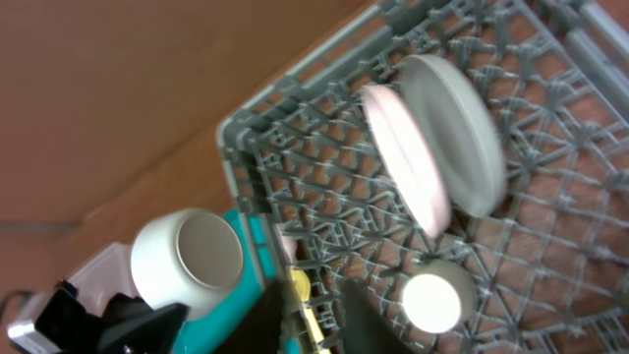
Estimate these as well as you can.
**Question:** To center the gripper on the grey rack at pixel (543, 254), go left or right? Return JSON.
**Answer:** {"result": "right"}

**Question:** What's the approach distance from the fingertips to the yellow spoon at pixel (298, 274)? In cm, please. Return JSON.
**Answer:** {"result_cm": 30.0}

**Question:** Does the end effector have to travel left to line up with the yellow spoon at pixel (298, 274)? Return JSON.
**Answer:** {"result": true}

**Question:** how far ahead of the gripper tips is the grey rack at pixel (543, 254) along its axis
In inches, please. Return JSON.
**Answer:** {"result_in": 8.8}

